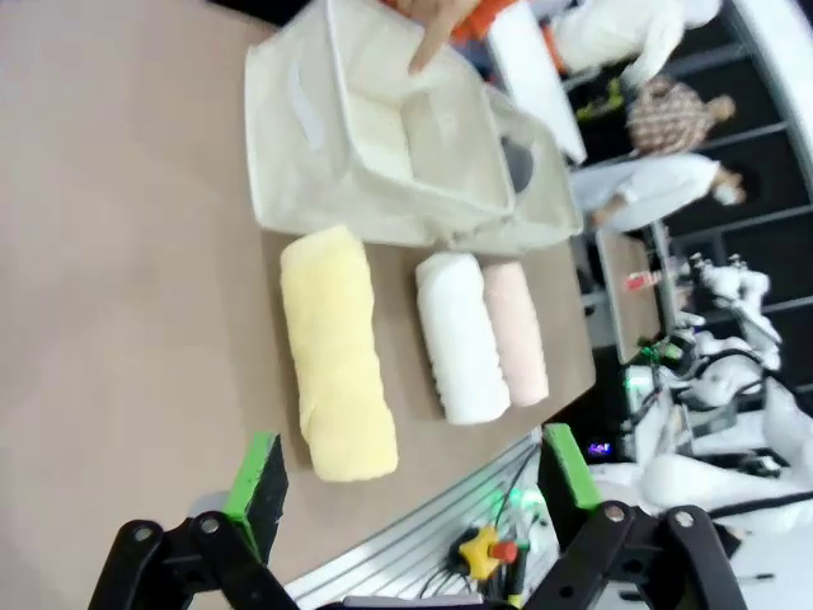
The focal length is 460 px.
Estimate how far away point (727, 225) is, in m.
3.376
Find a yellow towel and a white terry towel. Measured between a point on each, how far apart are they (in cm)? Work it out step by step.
Yellow towel: pixel (346, 418), depth ~ 37.5 cm
White terry towel: pixel (459, 336), depth ~ 53.1 cm
Difference across the image ~ 12.8 cm
Depth difference = 53.1 - 37.5 = 15.6 cm
Total distance = sqrt(difference across the image**2 + depth difference**2) = sqrt(12.8**2 + 15.6**2) = 20.2 cm
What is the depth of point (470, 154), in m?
0.577
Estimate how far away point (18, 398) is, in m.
0.227
